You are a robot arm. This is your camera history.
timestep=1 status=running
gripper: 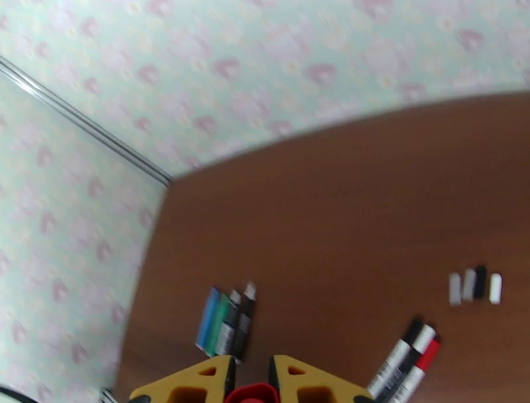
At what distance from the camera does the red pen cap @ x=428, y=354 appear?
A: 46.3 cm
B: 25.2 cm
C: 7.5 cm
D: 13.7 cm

B

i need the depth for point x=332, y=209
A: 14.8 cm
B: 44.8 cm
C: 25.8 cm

B

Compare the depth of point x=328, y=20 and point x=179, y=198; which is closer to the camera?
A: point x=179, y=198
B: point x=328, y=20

B

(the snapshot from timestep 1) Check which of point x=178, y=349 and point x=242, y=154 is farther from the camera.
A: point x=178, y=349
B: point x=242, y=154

B

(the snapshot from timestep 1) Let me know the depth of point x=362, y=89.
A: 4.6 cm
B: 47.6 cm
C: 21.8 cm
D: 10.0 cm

B

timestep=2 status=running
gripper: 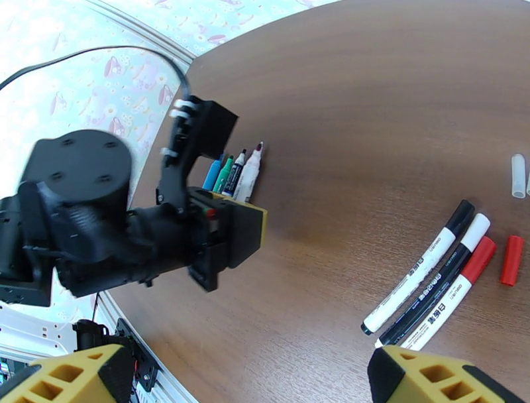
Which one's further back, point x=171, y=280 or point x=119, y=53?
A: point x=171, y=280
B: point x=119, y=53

B

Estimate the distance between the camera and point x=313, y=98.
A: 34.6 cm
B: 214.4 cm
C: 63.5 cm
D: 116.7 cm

A

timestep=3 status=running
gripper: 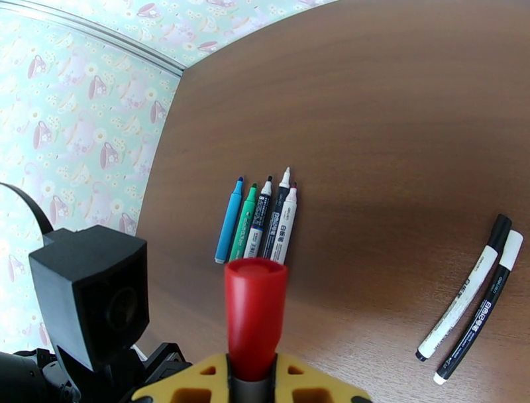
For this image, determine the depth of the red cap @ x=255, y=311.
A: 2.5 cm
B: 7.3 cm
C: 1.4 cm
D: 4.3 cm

B

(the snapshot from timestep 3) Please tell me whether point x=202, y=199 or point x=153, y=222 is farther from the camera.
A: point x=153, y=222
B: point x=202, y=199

A

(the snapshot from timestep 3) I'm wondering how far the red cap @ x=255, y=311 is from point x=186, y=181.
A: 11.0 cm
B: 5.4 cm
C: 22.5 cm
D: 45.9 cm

D

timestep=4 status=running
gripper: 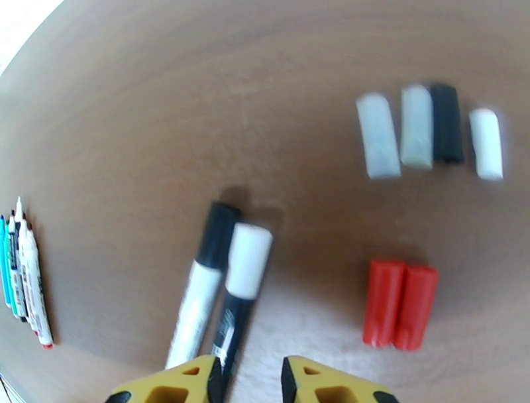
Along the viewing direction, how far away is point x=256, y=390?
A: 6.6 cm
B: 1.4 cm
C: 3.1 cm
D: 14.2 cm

D

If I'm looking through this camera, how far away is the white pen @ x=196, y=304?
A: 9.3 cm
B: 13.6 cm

B

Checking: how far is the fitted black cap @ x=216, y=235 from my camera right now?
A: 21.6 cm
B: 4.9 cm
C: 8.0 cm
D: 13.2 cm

D

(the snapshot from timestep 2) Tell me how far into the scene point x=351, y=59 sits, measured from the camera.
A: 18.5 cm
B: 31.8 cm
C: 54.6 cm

B

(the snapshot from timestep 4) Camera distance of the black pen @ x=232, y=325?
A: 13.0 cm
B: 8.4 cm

A

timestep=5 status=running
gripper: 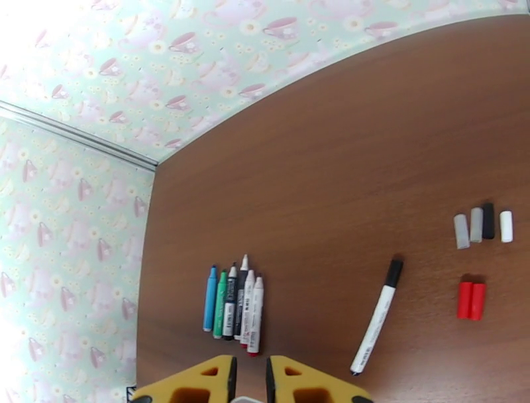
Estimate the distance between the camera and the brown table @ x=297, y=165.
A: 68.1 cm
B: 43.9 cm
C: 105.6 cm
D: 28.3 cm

B

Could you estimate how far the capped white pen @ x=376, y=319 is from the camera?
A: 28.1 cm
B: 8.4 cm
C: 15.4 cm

A

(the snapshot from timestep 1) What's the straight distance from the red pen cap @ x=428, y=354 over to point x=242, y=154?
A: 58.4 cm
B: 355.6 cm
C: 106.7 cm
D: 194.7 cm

A

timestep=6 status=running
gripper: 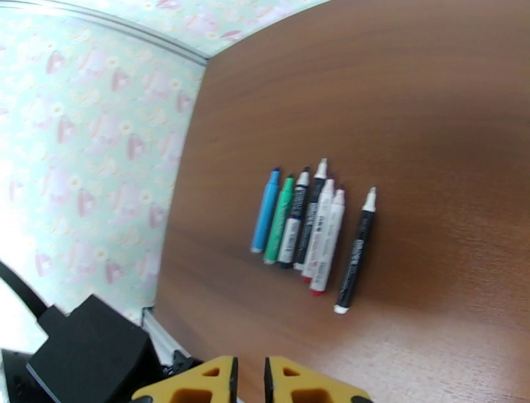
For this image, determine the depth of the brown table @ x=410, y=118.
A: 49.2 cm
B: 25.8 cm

B

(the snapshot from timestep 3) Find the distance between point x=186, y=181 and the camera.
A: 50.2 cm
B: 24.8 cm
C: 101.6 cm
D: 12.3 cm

A

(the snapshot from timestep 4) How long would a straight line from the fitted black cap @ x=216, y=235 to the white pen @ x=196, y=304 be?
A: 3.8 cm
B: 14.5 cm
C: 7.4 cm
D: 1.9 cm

A

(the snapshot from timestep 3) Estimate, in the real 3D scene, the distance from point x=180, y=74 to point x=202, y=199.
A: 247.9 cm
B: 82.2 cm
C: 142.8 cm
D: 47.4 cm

D

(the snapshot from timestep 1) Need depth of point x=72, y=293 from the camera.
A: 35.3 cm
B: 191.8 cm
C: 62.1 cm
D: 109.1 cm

C

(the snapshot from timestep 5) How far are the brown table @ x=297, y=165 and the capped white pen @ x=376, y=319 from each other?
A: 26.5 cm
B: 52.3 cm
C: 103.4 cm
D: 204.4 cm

A

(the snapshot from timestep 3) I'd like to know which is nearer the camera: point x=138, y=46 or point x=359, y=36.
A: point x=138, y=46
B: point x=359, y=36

B

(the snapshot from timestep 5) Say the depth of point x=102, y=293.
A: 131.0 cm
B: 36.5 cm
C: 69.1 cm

C

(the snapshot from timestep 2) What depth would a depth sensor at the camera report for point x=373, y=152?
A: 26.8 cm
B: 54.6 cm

A

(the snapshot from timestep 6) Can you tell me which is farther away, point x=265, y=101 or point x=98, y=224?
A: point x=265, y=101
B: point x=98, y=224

B

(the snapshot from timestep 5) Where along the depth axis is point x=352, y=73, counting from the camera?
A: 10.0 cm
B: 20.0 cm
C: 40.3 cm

C

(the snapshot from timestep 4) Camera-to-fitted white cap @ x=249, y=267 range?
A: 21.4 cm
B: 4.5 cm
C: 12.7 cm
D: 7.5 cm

C

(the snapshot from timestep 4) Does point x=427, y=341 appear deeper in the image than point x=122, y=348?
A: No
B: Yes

A

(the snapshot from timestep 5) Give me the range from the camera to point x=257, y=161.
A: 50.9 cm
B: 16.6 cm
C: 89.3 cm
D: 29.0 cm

A

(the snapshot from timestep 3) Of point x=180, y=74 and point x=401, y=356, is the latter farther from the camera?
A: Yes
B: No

B

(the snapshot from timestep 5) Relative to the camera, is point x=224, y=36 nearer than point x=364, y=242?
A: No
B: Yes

A

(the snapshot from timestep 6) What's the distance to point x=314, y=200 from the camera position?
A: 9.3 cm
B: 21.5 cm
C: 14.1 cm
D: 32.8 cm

D

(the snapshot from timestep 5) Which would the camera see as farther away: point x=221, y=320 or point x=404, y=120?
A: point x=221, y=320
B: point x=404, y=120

A

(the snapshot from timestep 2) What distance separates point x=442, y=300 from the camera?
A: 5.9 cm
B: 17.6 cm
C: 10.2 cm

B

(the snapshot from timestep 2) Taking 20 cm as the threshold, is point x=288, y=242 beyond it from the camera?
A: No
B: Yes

B

